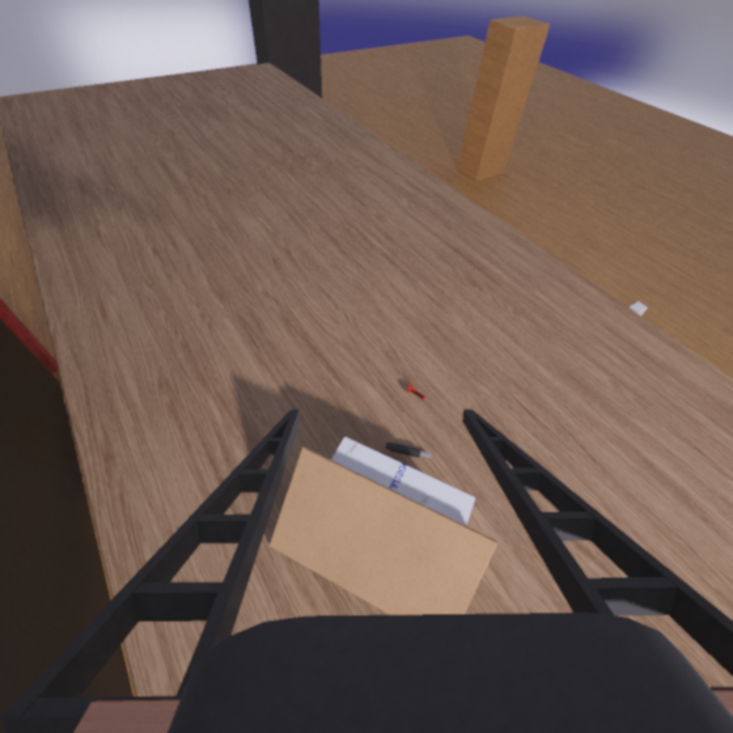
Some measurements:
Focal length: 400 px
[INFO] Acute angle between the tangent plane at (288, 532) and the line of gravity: 42 degrees
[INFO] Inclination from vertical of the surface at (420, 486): 90 degrees
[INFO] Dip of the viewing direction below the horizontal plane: 51 degrees
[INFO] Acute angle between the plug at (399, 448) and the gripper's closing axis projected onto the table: 15 degrees
